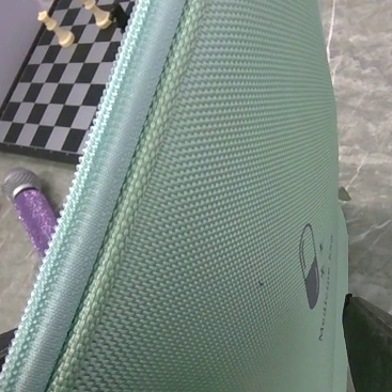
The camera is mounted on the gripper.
Q: Say how far the tool tip is from the lid at x=207, y=266.
A: 7.1 cm.
